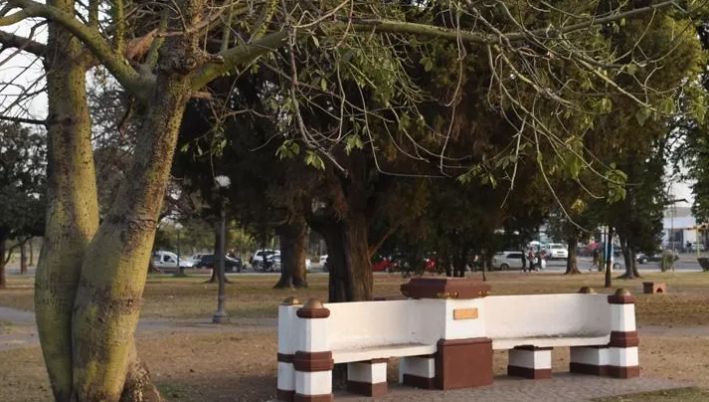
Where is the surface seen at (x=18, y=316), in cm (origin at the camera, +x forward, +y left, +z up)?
(3040, 893, -312)

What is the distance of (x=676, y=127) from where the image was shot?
2330 centimetres

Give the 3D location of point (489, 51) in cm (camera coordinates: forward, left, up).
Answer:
(774, -97, 108)

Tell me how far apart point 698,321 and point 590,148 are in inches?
434

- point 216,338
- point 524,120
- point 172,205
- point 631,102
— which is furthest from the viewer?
point 172,205

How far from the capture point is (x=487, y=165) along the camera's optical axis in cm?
1354

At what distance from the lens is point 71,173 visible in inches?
315

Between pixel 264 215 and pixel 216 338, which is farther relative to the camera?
pixel 216 338

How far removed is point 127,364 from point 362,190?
8.32 m

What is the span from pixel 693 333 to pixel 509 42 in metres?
15.4

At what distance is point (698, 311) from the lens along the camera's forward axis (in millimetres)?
28275

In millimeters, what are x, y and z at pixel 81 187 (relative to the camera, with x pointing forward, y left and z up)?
(8059, 1936, 94)

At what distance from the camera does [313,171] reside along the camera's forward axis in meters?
14.7

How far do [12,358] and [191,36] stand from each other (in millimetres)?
11925

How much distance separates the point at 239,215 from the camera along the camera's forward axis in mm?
17989

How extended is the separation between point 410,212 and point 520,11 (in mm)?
5781

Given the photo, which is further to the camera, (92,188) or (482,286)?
(482,286)

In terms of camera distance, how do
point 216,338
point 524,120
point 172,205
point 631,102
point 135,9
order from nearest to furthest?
point 524,120
point 135,9
point 631,102
point 216,338
point 172,205

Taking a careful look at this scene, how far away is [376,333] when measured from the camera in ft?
37.0

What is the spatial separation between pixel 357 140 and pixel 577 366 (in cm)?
680

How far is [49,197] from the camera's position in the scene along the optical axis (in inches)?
320

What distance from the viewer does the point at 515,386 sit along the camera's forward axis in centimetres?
1198

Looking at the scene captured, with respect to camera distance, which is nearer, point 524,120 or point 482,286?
point 524,120
